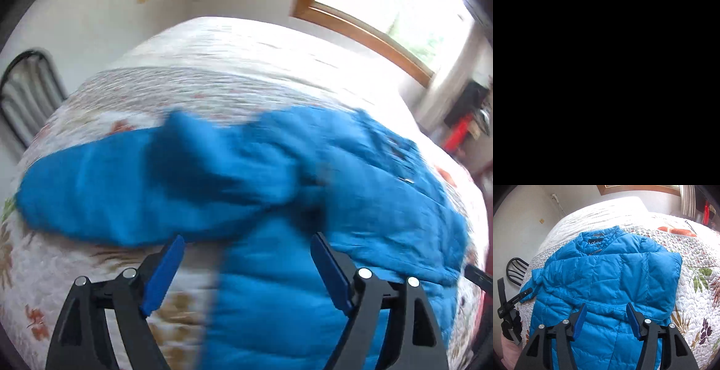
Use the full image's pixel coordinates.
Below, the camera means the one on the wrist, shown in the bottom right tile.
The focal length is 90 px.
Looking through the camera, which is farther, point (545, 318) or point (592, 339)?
point (545, 318)

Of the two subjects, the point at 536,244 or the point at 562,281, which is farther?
the point at 536,244

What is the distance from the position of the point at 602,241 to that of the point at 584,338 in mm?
283

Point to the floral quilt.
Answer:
(698, 264)

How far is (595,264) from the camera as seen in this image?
22.4 cm

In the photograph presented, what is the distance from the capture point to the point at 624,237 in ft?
0.789

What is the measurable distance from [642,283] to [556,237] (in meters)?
0.677

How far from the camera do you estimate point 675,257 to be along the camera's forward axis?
0.142m

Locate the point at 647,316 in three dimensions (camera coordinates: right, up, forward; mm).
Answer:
(73, -61, 136)

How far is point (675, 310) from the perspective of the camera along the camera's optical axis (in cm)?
14.1

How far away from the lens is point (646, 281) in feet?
0.527

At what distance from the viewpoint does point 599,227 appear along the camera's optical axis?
1.151 feet

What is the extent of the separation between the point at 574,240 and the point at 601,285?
0.852 feet

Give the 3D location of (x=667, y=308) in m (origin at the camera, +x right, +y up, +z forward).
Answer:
(0.112, -0.048, 0.125)

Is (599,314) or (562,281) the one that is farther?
(562,281)

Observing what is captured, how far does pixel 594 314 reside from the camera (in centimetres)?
17.7

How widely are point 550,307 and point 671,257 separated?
356 millimetres

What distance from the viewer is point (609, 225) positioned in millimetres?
339
